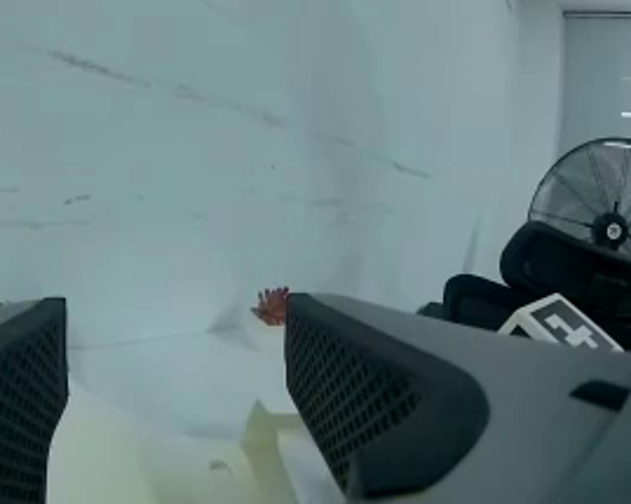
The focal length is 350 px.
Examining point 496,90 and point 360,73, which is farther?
point 496,90

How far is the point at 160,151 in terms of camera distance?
1.106ft

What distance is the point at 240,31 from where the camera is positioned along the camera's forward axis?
1.190 feet

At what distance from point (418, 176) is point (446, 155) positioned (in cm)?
23.7

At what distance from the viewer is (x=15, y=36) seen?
175 millimetres

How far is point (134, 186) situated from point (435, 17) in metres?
0.903

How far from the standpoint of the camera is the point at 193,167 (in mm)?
381

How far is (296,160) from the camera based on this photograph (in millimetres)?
529

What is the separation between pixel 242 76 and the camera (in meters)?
0.390

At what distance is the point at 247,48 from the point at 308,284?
42.8 centimetres

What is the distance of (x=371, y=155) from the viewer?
71.6 centimetres

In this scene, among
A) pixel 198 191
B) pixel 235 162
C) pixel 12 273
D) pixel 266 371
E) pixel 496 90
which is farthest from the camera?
pixel 496 90

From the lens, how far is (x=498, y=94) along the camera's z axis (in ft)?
5.496

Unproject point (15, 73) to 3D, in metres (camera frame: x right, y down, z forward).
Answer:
(-0.238, -0.133, 0.189)

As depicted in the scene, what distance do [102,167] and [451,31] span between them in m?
1.073

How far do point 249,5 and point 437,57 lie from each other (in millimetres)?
708

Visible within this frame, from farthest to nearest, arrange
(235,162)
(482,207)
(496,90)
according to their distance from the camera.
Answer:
(482,207)
(496,90)
(235,162)

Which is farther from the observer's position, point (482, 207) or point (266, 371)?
point (482, 207)

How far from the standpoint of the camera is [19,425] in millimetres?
63

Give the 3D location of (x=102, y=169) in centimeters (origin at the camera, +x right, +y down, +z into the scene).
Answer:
(-20.0, -7.0, 29.1)

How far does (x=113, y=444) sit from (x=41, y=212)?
0.698 feet

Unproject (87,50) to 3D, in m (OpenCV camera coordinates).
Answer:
(-0.195, -0.173, 0.231)

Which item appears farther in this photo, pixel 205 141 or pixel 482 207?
pixel 482 207
